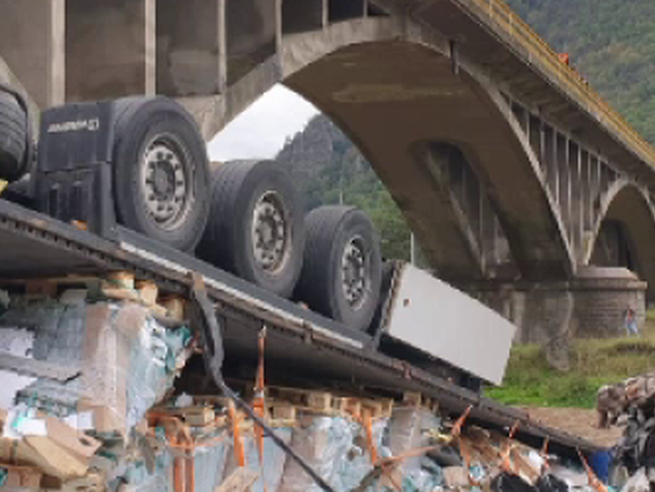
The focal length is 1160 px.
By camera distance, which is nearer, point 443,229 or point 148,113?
point 148,113

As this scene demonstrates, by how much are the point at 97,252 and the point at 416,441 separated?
13.5 feet

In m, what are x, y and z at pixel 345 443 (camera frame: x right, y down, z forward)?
(0.12, 1.30, 7.64)

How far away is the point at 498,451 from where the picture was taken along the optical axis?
9.70m

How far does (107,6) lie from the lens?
1214cm

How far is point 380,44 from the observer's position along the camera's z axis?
2009cm

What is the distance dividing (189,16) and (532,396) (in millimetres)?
18382

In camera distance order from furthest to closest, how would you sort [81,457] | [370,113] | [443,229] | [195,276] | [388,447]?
[443,229]
[370,113]
[388,447]
[195,276]
[81,457]

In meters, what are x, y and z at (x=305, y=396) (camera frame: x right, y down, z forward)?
(-0.14, 0.99, 7.64)

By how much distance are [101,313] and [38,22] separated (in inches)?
235

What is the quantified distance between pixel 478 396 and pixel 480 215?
22428 mm

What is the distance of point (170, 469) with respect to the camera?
19.5 ft

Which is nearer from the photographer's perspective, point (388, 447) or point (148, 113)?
point (148, 113)

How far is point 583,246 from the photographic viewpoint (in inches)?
1287

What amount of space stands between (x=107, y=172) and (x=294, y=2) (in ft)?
39.3

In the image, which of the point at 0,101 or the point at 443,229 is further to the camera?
the point at 443,229

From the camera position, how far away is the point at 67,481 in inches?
192

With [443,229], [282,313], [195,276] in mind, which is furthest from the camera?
[443,229]

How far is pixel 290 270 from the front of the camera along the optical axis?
777 cm

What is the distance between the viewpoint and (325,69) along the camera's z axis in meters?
23.0

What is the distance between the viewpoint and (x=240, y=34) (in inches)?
611

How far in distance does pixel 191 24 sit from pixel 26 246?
29.9 feet

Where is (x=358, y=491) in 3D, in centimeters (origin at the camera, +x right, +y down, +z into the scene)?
(22, 168, 794)
